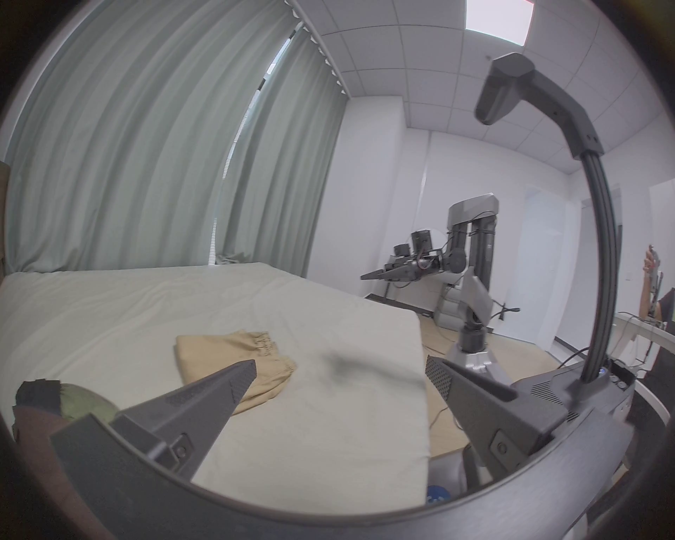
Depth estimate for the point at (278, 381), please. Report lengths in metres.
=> 0.36 m.
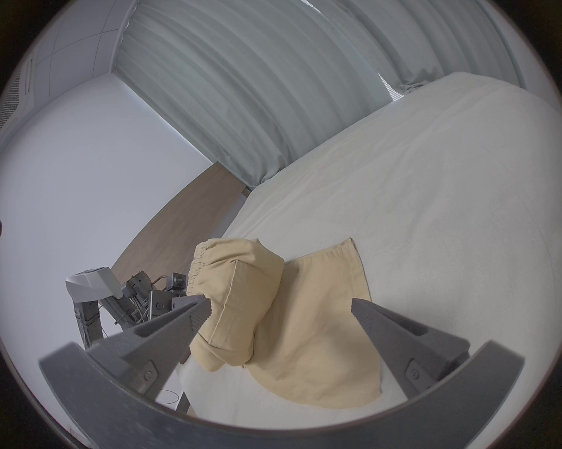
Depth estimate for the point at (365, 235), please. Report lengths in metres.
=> 0.26 m.
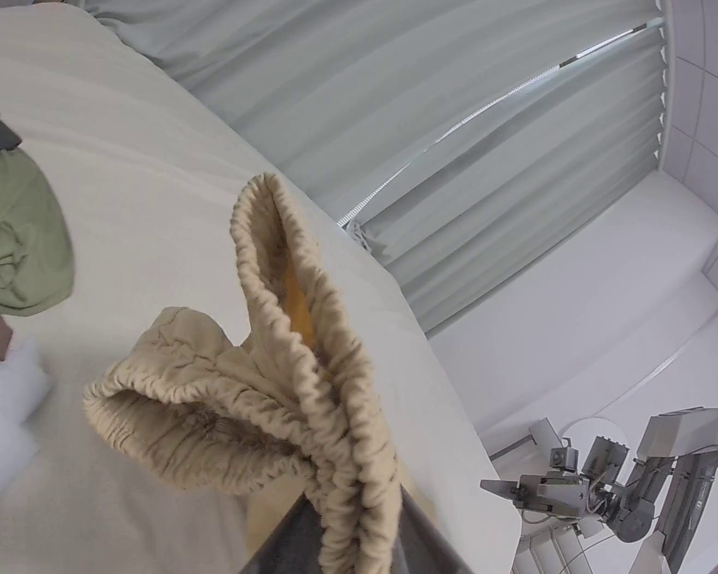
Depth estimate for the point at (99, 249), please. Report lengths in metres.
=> 0.20 m.
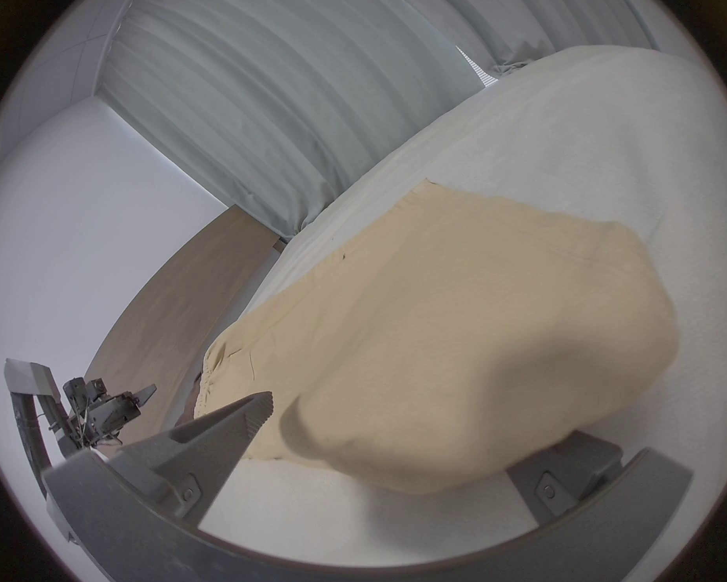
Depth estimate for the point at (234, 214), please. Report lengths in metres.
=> 1.13 m.
